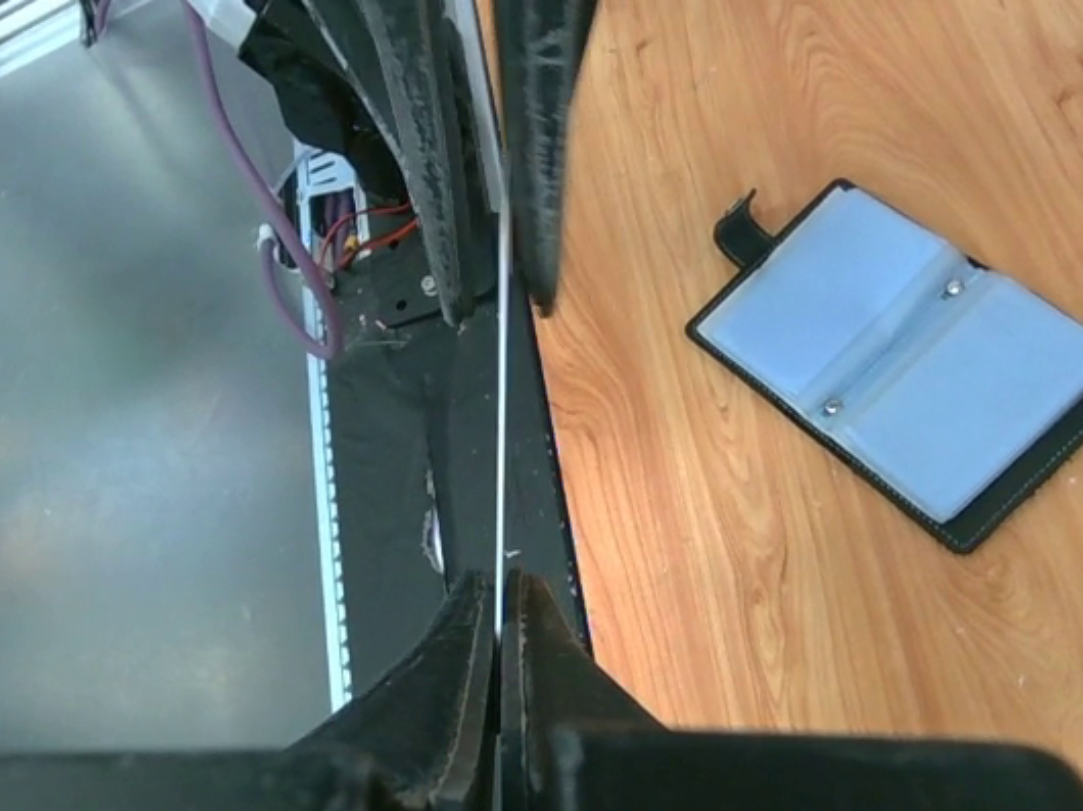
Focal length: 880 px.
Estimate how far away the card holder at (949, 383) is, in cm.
38.0
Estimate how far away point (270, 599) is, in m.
0.454
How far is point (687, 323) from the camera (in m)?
0.413
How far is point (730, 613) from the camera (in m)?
0.372
